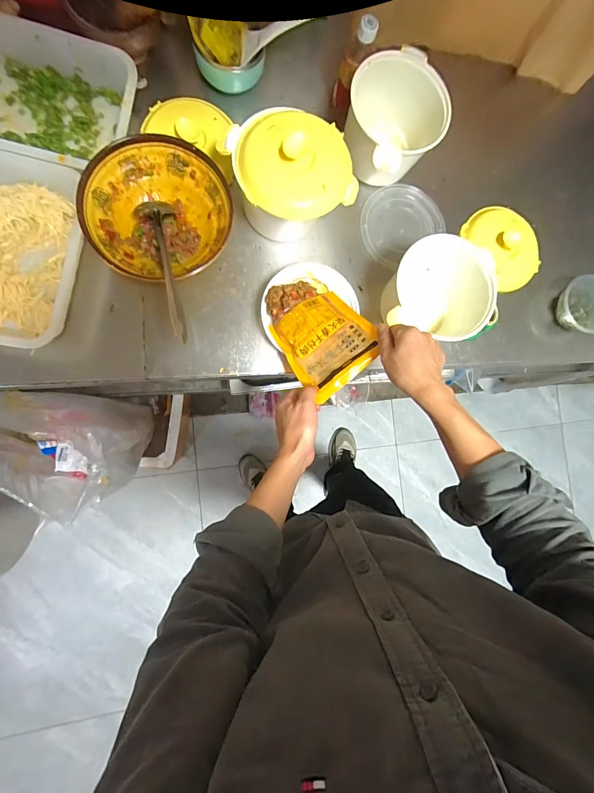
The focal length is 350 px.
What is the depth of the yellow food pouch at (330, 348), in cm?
55.9
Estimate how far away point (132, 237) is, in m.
0.54
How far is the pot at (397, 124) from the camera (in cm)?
62.8
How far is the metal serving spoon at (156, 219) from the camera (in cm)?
54.2
